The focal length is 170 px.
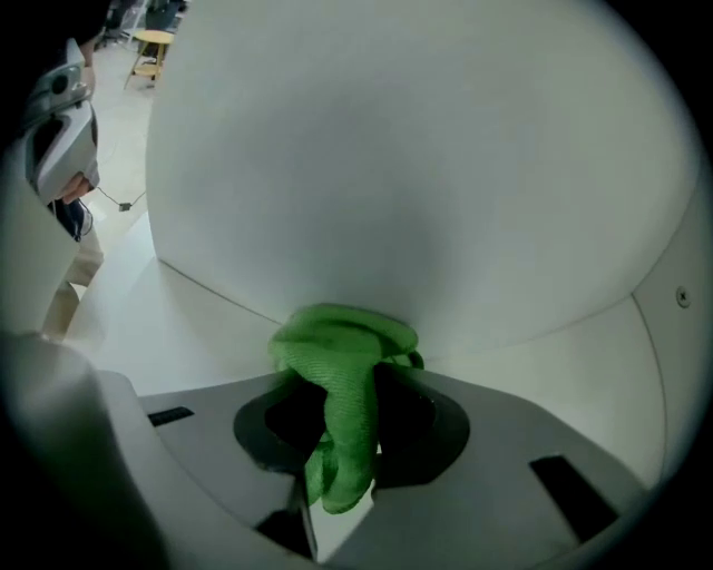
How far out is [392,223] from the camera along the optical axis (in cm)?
7.0

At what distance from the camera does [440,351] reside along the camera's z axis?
0.130 m

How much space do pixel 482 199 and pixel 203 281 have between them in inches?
6.31

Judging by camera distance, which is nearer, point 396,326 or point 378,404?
point 378,404

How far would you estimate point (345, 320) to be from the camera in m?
0.101

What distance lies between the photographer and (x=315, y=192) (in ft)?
0.207

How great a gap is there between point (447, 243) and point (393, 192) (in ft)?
0.117

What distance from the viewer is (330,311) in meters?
0.103

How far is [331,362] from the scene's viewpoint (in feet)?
0.252

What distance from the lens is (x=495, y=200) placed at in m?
0.059

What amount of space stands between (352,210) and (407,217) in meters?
0.024

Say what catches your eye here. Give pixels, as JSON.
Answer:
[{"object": "green cloth", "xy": [340, 335]}]

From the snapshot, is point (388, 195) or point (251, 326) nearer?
point (388, 195)

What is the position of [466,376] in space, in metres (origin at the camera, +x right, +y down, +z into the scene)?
(0.105, 0.092, 0.134)

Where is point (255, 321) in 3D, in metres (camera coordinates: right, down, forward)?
(-0.066, 0.026, 0.098)

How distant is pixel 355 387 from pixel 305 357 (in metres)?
0.029

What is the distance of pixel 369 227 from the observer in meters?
0.072

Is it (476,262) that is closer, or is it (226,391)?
(226,391)
